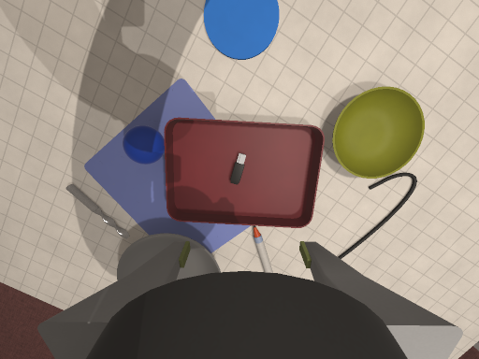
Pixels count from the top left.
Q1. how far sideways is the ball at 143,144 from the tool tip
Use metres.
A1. left 0.134 m

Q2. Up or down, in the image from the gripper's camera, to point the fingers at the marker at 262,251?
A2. down

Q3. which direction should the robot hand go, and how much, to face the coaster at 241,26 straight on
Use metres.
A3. left 0.004 m and up 0.168 m

